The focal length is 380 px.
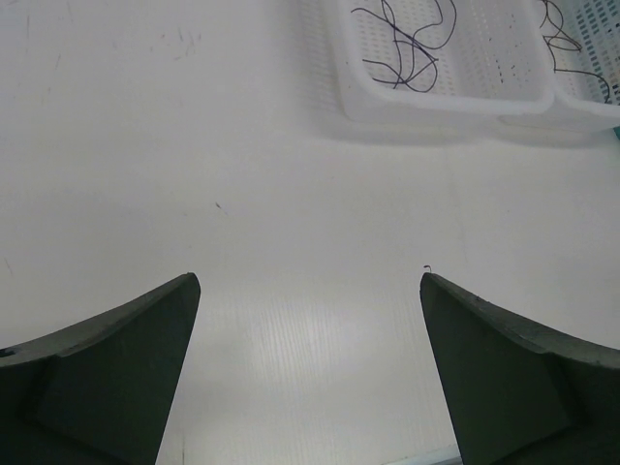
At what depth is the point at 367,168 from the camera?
449 millimetres

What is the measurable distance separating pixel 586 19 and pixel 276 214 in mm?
641

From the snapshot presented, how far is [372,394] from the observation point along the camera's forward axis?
1.252 ft

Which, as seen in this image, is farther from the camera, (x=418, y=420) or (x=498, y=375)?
(x=418, y=420)

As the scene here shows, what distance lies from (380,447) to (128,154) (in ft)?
1.237

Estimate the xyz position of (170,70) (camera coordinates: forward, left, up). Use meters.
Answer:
(0.402, 0.151, 0.180)

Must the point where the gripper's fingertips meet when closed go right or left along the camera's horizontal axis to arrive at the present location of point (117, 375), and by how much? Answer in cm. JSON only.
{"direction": "left", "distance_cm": 4.4}

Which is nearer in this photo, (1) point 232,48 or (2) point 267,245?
(2) point 267,245

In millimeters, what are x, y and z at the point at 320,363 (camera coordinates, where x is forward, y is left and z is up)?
(373, -8, -123)

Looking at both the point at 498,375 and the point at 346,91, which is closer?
the point at 498,375

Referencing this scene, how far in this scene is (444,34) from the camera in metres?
0.539

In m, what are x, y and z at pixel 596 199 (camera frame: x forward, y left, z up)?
(0.566, -0.428, 0.059)

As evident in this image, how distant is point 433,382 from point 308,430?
0.480 ft

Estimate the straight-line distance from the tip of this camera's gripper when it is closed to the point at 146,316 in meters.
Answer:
0.063

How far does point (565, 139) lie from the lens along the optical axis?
1.896ft

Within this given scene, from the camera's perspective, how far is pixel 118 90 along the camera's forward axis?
37.9 cm

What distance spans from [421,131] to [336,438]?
0.373 m

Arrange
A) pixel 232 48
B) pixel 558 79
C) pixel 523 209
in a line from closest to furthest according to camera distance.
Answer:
1. pixel 232 48
2. pixel 523 209
3. pixel 558 79

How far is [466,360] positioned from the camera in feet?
0.350

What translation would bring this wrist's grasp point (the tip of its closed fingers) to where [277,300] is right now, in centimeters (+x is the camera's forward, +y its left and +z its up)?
(22.6, 3.2, -4.4)

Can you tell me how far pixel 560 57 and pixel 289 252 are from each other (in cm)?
57.2

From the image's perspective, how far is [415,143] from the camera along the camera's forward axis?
18.95 inches

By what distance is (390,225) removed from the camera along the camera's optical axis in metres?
0.439

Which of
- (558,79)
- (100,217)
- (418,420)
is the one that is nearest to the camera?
(100,217)

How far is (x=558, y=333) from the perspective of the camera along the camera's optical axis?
0.285 feet

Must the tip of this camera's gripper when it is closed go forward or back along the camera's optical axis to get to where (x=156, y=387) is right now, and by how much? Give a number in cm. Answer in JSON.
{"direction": "back", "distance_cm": 3.9}

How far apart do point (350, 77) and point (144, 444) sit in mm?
351
